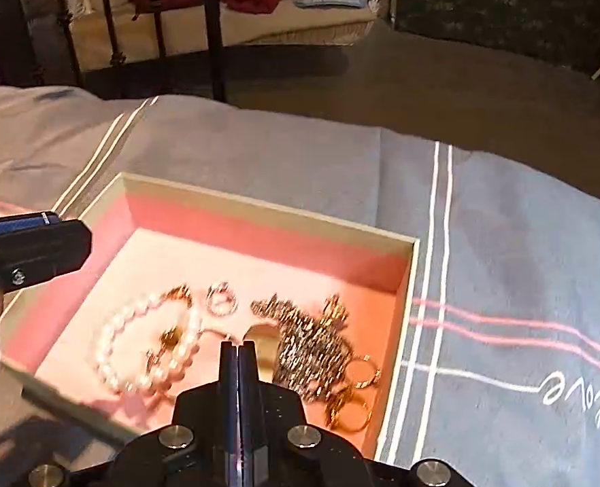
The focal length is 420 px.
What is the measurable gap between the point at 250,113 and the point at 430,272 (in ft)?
0.83

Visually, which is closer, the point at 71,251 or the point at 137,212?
the point at 71,251

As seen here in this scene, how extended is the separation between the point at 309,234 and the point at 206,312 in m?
0.08

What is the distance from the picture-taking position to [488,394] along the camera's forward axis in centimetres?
21.7

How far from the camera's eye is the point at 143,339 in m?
0.23

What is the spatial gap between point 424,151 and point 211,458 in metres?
0.35

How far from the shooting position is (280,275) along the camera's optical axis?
10.71 inches

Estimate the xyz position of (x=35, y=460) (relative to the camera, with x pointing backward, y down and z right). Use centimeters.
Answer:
(-17.1, 12.0, -13.9)

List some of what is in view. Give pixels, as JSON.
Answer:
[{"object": "pearl bracelet", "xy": [125, 342]}, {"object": "small ring", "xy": [222, 297]}]

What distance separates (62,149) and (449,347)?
0.39 meters

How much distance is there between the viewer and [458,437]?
7.89 inches

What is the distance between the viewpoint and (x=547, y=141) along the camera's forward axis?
56.01 inches

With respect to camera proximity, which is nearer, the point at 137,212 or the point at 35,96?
the point at 137,212

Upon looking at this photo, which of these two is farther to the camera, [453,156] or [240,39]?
[240,39]

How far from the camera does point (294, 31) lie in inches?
49.19

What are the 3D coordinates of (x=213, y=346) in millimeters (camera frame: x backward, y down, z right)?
(-235, 60, -49)

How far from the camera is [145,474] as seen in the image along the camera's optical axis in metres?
0.06

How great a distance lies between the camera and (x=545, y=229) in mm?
307
